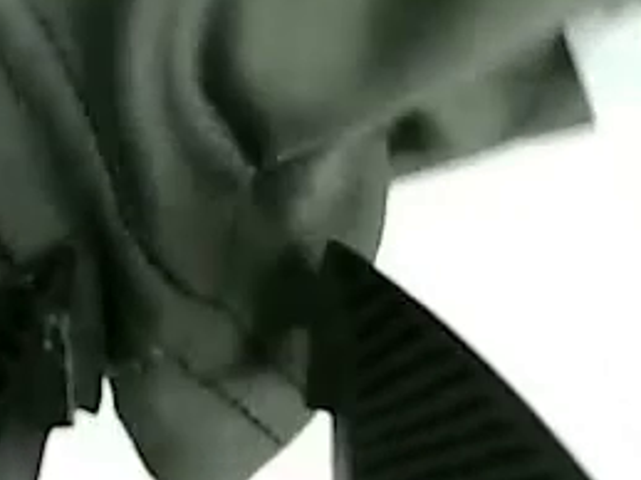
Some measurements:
Comparing how far the surface at 436,456 and the surface at 305,241 are from the camera, the nearer is the surface at 436,456.
The photo places the surface at 38,436 at a depth of 11.3 cm.
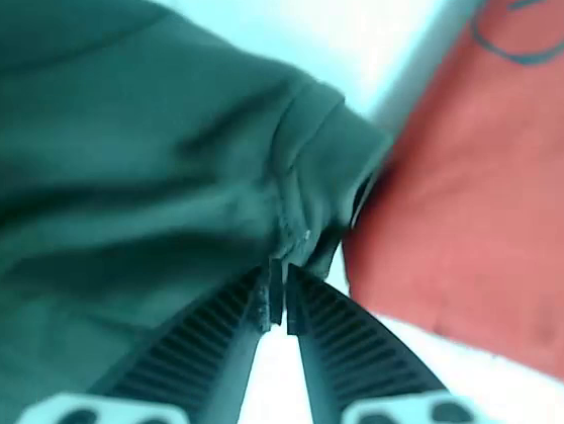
The photo places the folded red shirt @ 478,190 at a depth of 12.5 cm.
